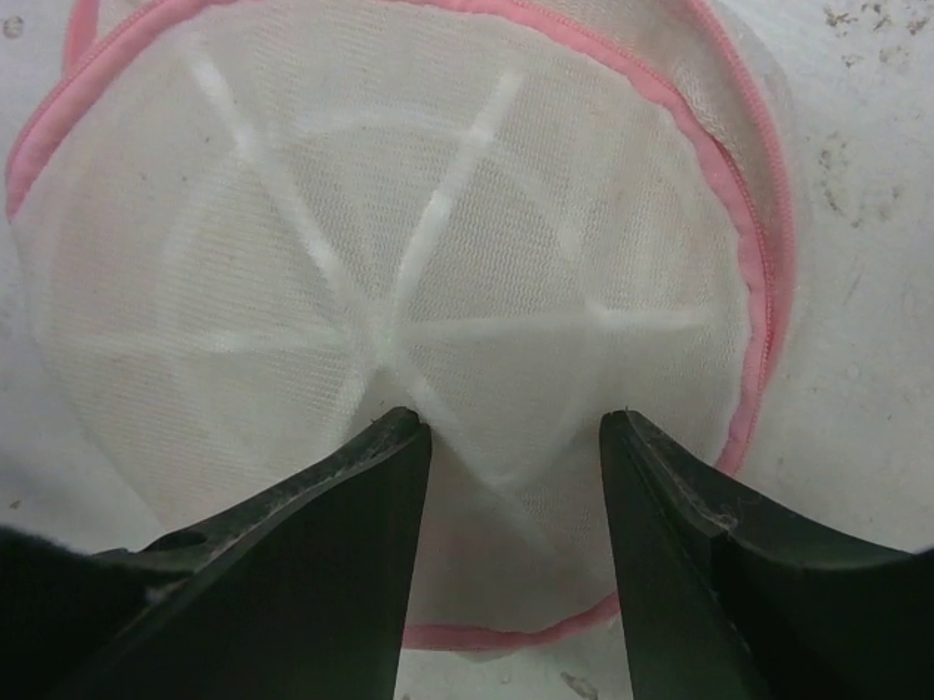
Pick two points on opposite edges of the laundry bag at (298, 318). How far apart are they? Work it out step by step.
Real span ≈ 17.4 cm
Endpoints: (31, 318), (789, 318)
Span in the image = 789 - 31 = 758 px
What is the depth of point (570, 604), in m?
0.16
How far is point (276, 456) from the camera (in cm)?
14.3
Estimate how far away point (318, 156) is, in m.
0.13
